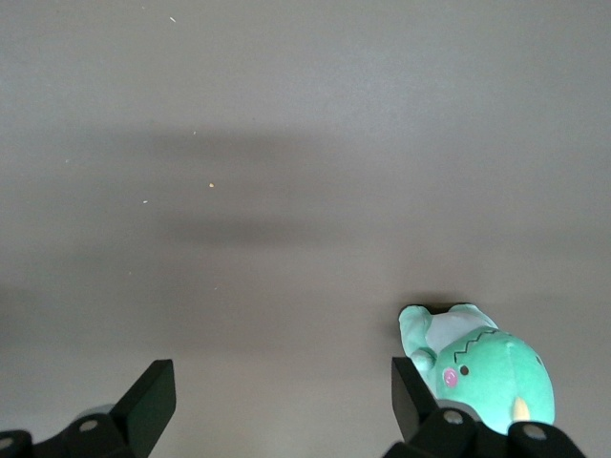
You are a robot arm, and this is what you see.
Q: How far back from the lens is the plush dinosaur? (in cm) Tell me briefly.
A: Looks like 33.4 cm.
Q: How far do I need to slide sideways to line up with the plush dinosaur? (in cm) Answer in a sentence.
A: It comes to 16.2 cm right.
